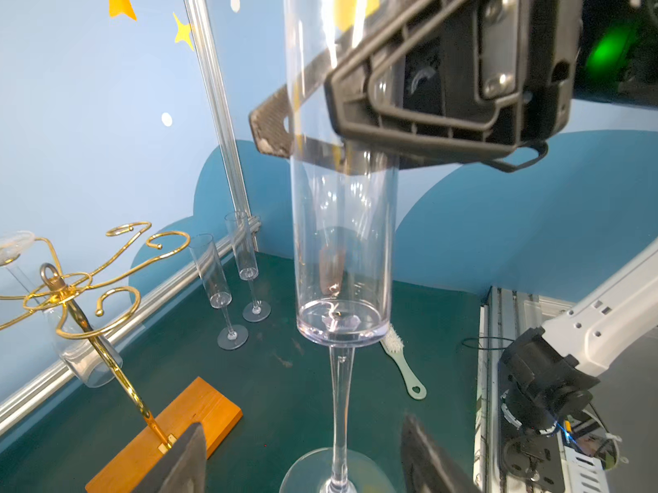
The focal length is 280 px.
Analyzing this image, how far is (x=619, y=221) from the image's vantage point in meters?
0.566

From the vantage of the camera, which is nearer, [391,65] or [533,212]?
[391,65]

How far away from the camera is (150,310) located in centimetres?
58.7

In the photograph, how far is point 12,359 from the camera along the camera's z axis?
409mm

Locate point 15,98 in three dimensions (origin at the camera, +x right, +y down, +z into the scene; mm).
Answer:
(-469, -209, 384)

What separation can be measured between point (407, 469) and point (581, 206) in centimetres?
67.1

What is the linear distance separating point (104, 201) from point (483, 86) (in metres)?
0.647

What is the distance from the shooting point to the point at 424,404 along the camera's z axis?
0.465 m

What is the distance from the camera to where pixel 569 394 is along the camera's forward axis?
14.01 inches

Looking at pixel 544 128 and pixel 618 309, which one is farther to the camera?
pixel 618 309

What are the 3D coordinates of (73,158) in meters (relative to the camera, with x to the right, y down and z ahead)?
(-0.455, -0.147, 0.459)

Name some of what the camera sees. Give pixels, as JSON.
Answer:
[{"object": "wine glass", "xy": [343, 256]}, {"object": "stem", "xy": [339, 397]}]

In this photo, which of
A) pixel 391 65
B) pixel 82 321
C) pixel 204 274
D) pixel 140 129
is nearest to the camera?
pixel 391 65

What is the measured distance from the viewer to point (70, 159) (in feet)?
1.491

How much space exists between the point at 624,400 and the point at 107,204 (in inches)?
38.14

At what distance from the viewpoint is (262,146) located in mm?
112

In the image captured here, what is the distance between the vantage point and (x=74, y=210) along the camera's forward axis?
0.471 metres

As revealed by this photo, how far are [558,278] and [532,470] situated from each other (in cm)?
40.5
